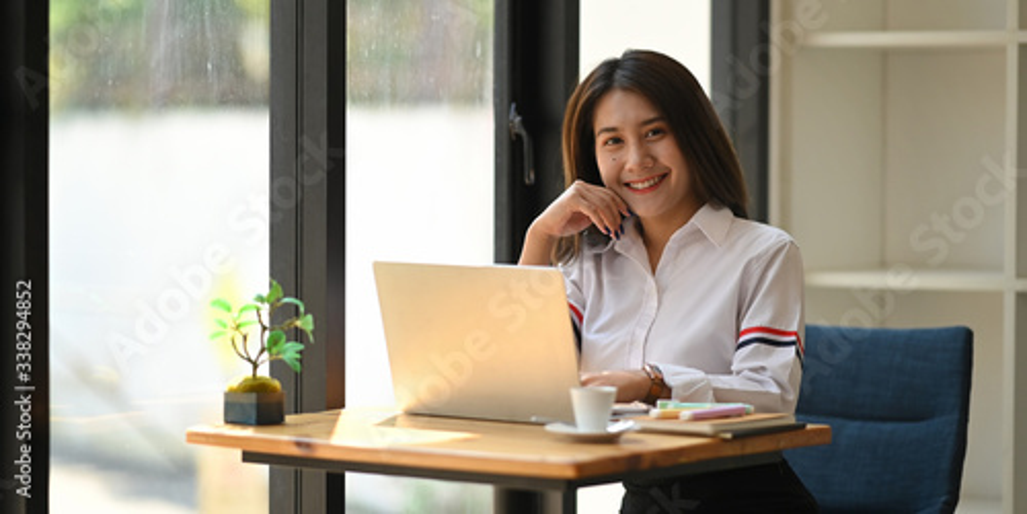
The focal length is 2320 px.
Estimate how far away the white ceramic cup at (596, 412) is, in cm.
303.8
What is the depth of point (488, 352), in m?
3.403
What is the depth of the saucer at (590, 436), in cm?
302.1
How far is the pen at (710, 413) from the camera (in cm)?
329.3
